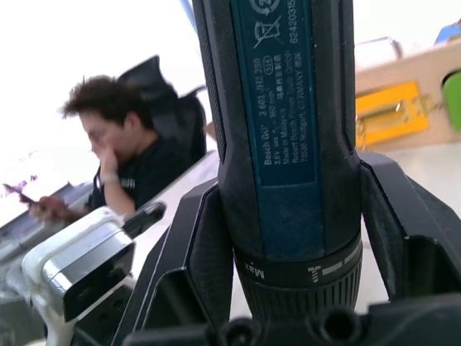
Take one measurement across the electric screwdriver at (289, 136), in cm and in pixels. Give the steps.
Real size ~ 3.2 cm
Edge pixels: (217, 140), (354, 134)
Size in the image = sqrt((354 - 217)**2 + (140 - 134)**2) = 137 px
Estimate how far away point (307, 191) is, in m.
0.07
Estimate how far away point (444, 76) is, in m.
0.36
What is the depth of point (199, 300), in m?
0.06
